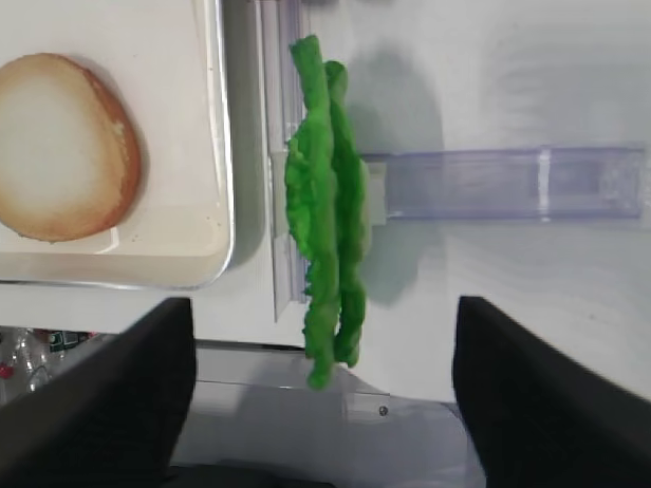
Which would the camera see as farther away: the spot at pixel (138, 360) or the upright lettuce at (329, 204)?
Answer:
the upright lettuce at (329, 204)
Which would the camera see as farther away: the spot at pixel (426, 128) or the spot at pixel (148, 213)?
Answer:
the spot at pixel (148, 213)
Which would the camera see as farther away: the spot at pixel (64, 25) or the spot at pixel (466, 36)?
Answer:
the spot at pixel (64, 25)
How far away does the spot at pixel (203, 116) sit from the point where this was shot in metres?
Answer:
0.263 metres
